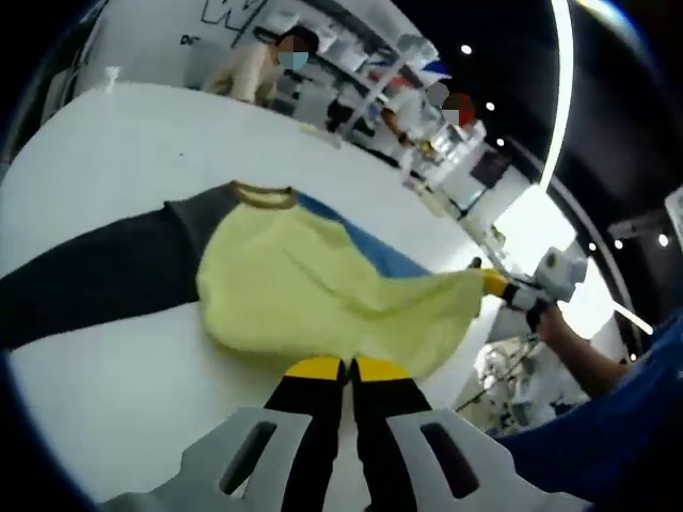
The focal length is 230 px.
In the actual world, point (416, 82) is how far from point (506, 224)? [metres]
around 3.814 metres

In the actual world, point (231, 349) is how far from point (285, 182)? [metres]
around 0.386 metres

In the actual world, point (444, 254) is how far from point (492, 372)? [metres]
around 2.403 metres

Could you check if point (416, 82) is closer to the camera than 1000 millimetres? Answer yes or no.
no

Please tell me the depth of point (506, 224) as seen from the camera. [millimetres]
around 4336 millimetres

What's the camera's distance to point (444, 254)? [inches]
around 33.5 inches

